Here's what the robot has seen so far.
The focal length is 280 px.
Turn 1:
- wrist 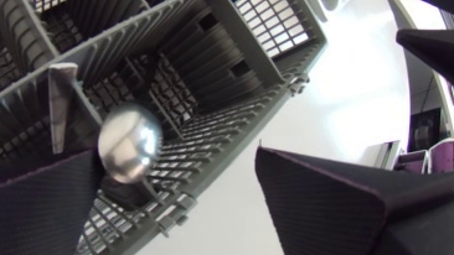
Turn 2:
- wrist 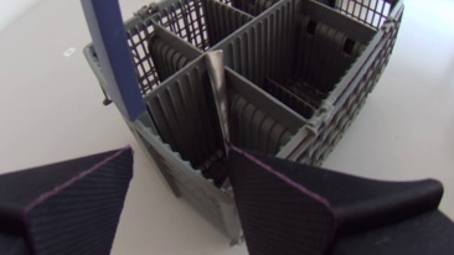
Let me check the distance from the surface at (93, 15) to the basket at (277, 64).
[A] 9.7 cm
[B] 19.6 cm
B
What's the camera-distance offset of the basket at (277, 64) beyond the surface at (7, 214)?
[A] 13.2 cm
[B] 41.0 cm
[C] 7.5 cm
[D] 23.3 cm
D
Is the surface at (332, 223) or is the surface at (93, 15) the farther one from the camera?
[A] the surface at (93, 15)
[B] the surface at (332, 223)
A
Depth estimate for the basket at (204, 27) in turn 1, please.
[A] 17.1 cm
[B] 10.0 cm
A
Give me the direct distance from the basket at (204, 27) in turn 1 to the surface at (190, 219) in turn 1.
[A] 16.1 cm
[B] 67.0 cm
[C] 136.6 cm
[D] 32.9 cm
A
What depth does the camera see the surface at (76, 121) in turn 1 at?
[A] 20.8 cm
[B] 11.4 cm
B
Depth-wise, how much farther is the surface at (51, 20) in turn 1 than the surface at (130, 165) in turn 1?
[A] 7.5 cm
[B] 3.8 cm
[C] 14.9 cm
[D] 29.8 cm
A
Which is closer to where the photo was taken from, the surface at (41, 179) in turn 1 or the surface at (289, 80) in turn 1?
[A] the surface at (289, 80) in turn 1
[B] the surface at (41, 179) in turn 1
B
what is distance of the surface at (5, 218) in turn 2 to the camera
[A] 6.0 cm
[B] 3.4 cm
B
